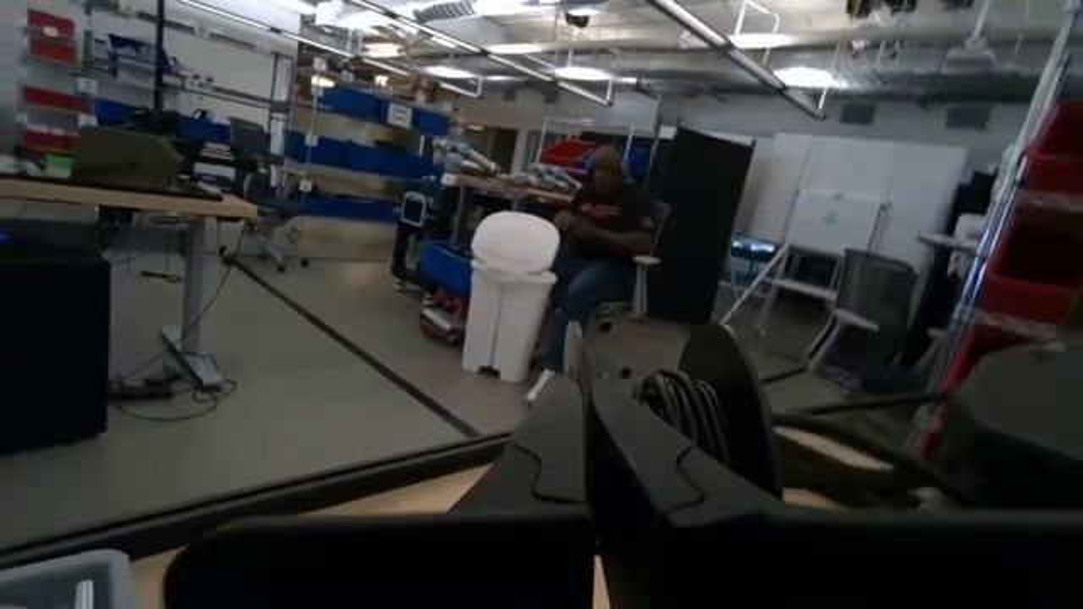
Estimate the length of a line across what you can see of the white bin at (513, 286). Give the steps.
Actual size ≈ 40.8 cm
Edges: (471, 293), (547, 300)
Size in pixels = sqrt((547 - 471)^2 + (300 - 293)^2) = 76 px
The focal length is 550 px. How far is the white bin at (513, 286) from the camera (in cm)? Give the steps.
Distance = focal length * actual size / size in pixels = 550 * 40.8 / 76 = 295.3 cm
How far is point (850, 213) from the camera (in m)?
3.847
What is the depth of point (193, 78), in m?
4.771
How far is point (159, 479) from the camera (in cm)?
158.3
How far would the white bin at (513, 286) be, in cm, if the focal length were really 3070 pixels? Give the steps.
Distance = focal length * actual size / size in pixels = 3070 * 40.8 / 76 = 1648.1 cm
